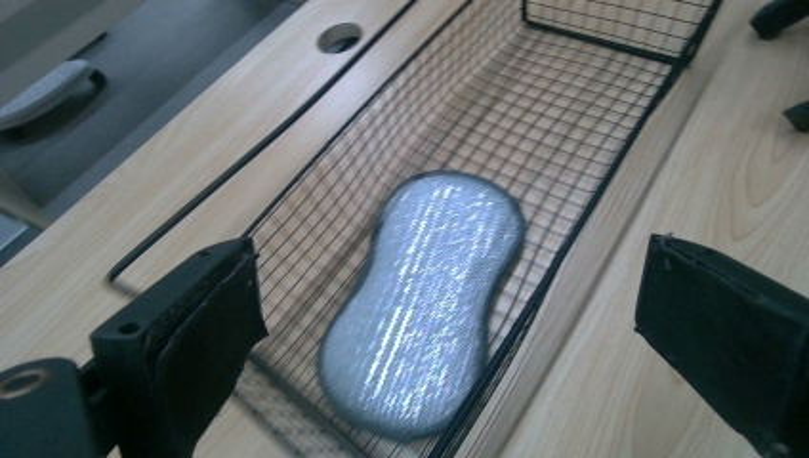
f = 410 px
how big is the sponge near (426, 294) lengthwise Approximately 16.9 centimeters.
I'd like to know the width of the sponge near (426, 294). Approximately 8.3 centimeters.
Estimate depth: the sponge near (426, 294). Approximately 24.8 centimeters.
